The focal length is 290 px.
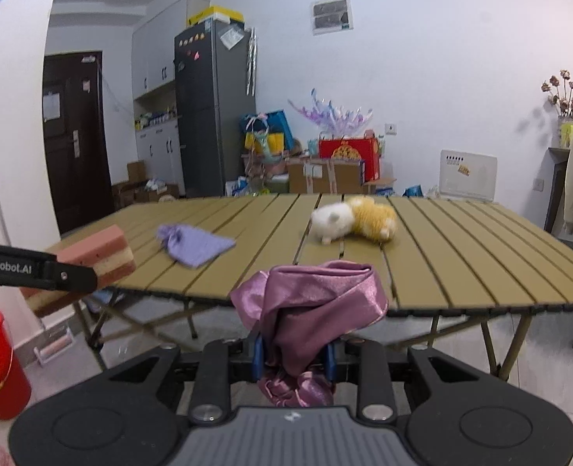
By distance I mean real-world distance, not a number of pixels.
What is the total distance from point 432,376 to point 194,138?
2659 mm

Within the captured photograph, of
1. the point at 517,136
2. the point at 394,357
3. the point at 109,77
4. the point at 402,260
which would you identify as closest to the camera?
the point at 394,357

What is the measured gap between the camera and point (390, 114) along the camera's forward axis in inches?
78.94

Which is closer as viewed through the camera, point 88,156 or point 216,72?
point 216,72

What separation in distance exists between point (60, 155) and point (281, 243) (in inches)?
135.85

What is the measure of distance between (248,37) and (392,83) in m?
1.441

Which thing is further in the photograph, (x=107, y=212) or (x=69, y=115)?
(x=107, y=212)

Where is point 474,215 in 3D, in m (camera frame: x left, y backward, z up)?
(-0.434, -0.574, 0.050)

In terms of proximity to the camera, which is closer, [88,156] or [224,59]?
[224,59]

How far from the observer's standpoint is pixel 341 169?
171.2cm

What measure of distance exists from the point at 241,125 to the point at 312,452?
8.610 feet

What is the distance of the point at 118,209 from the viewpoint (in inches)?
125.91

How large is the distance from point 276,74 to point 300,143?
0.720 meters

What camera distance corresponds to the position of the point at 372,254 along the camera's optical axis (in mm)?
401

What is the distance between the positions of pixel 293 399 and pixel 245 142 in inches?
97.15

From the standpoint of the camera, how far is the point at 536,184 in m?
1.503

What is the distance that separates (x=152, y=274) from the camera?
380 mm

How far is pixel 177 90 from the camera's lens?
2350 mm

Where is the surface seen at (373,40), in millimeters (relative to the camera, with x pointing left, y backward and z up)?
(-667, -1854, 1546)

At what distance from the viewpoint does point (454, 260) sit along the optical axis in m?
0.359

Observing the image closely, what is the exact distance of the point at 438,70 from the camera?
1.683 metres

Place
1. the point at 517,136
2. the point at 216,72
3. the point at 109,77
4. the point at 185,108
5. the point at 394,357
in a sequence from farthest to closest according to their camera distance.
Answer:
the point at 109,77 > the point at 185,108 > the point at 216,72 > the point at 517,136 > the point at 394,357

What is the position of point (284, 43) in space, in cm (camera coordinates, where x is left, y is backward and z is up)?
(2.7, -224.4, 173.2)
